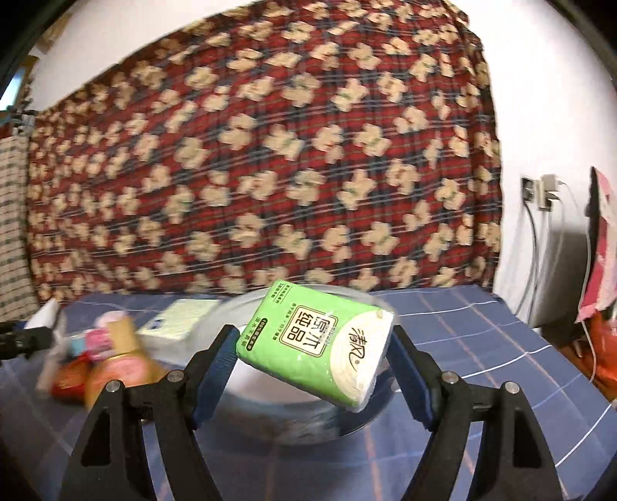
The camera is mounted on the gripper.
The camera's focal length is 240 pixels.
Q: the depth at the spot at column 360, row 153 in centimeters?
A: Somewhere near 44.4 cm.
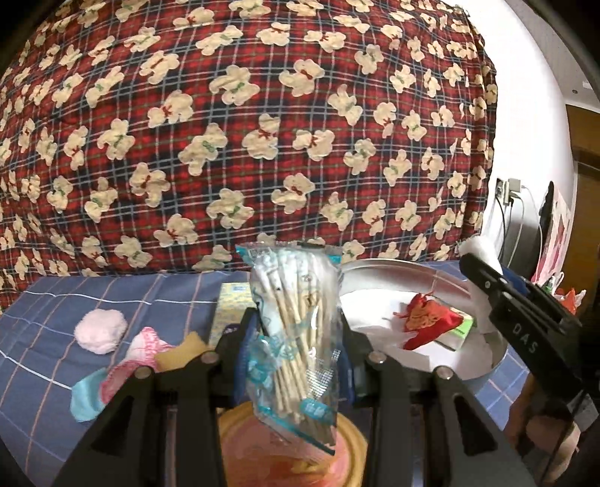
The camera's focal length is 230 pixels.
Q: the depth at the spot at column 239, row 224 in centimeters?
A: Somewhere near 38.3 cm.
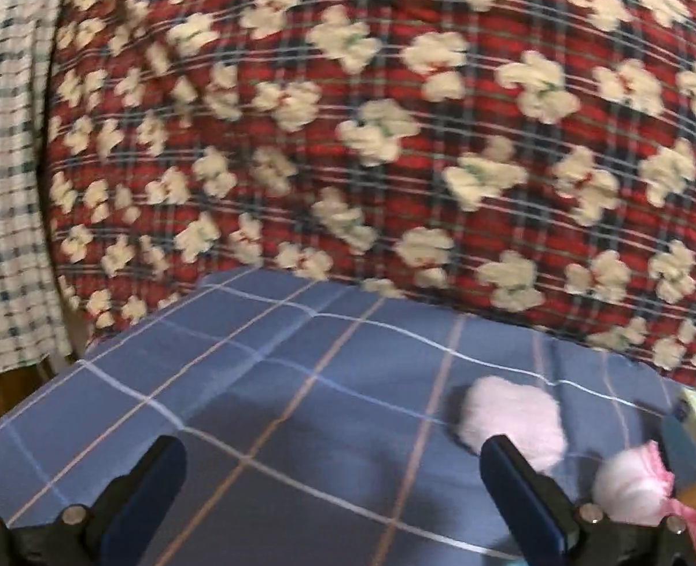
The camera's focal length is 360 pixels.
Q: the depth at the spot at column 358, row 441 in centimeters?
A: Somewhere near 20.4 cm.
